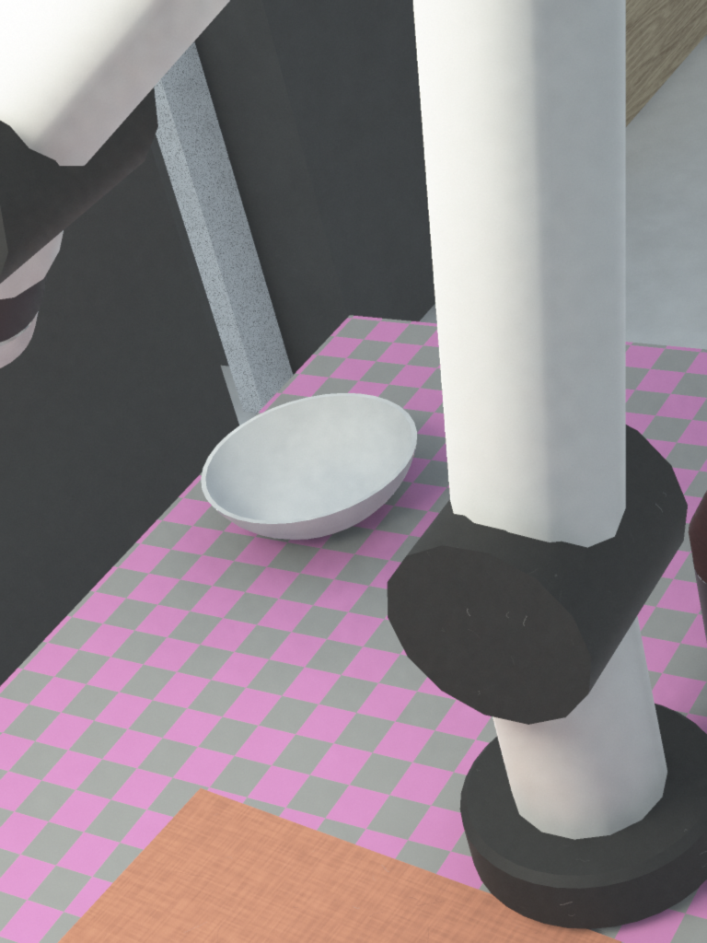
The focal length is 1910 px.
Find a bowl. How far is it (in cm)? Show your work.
Position in the image: (311, 465)
Opposite edges: (205, 498), (416, 437)
Size in pixels = √((416 - 205)² + (498 - 437)²) = 220 px
True size ≈ 13.5 cm
Depth = focal length × true size / size in pixels = 1910 × 13.5 / 220 = 117.2 cm
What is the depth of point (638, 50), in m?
2.945
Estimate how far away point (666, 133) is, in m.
2.901
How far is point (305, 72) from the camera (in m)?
2.305
